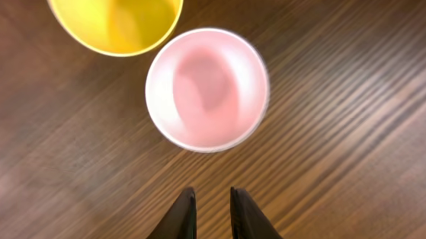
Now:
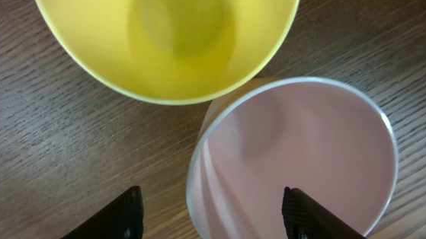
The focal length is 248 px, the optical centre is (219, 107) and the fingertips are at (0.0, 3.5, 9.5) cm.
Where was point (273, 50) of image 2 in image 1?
[180, 7]
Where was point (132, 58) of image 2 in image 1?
[110, 45]
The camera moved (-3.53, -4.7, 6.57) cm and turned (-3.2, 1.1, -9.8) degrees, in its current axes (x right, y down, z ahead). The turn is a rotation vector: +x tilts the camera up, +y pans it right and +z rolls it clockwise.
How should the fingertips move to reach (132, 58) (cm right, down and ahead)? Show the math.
Same point in image 1: (110, 45)
Lens distortion: small
With the camera's turn undone = (110, 45) rotated by (3.2, -1.1, 9.8) degrees = (116, 11)
Parallax in y = 11 − 58 = -47 px
Pixels from centre = 11 − 107 = -96 px
Depth = (focal length × move down − pixels from centre × move ahead) / parallax = (248 × (-4.7) − (-96) × 6.57) / (-47) = (-1165.6 − (-630.72)) / (-47) = -534.88 / (-47) = 11.4 cm
Right of the camera = (x − centre x) × depth / focal length = (132 − 219) × 11.4 / 248 = -4.0 cm
Down from the camera = (y − centre y) × depth / focal length = (58 − 107) × 11.4 / 248 = -2.3 cm
Offset = (right, down, depth) − fingertips = (-4.0, -2.3, 11.4) − (0.0, 3.5, 9.5) = (-4.0, -5.8, 1.9) cm
Would the fingertips close on that exact spot? no
